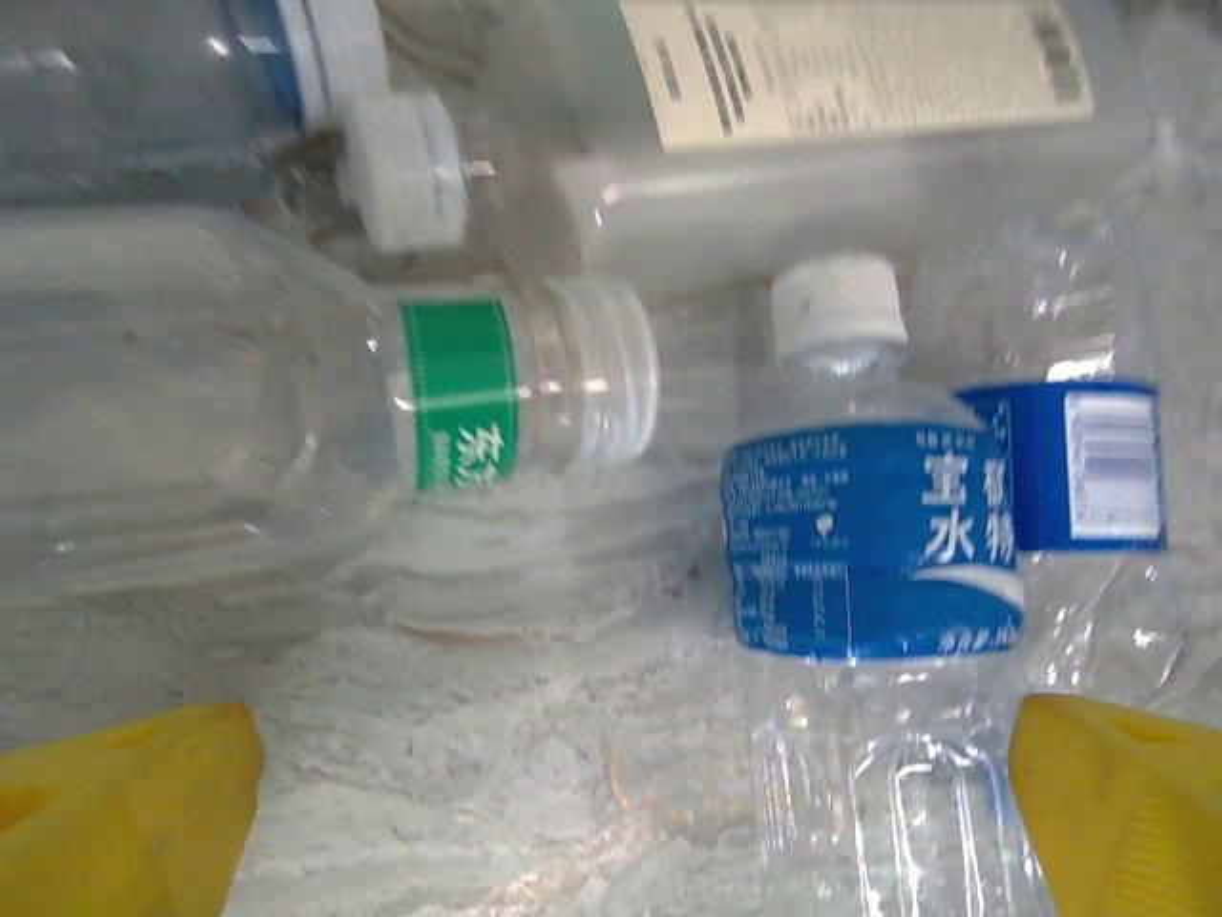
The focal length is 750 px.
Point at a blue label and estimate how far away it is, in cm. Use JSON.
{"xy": [867, 533], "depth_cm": 14.4}
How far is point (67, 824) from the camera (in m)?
0.06
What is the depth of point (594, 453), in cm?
15.1
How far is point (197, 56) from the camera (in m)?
0.13
